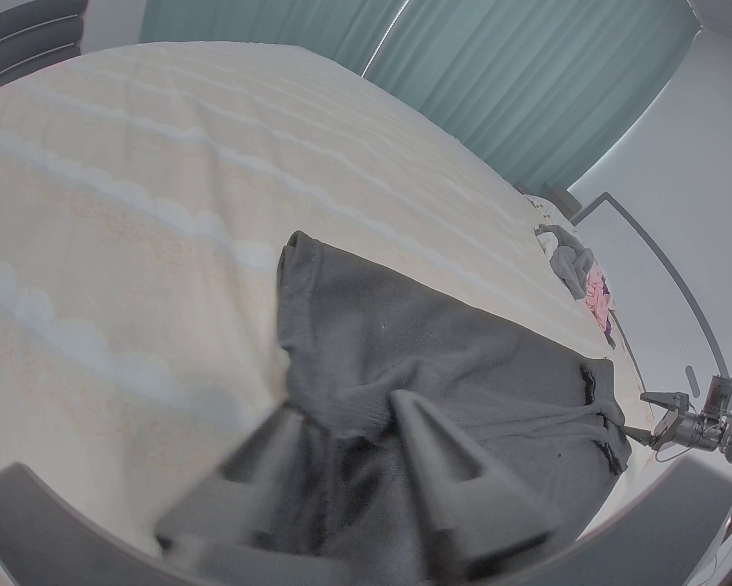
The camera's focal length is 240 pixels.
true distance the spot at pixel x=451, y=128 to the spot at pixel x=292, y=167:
1.56 m
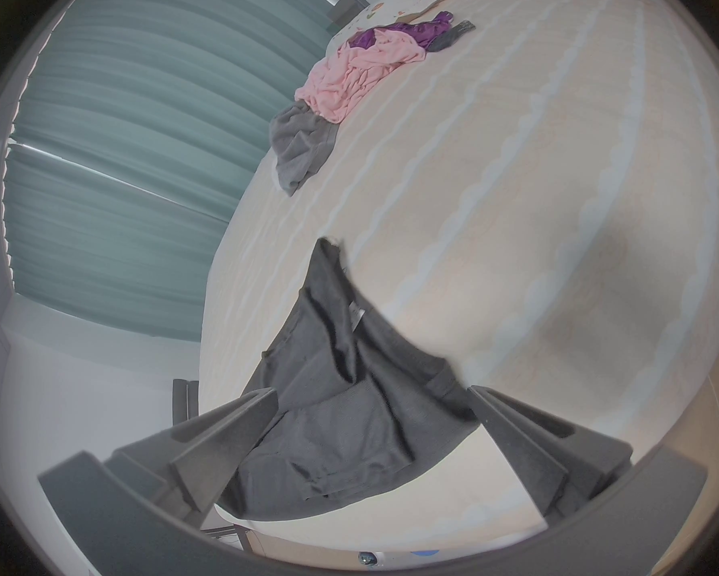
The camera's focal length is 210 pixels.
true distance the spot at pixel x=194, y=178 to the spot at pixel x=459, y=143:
1.69 m
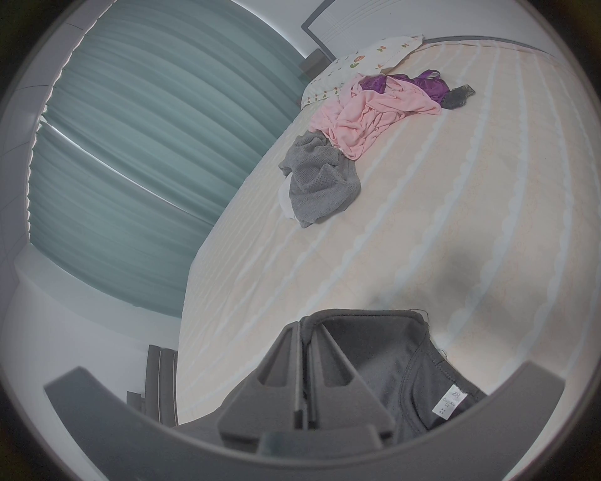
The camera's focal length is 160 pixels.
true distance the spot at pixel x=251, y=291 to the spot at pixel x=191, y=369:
0.49 m
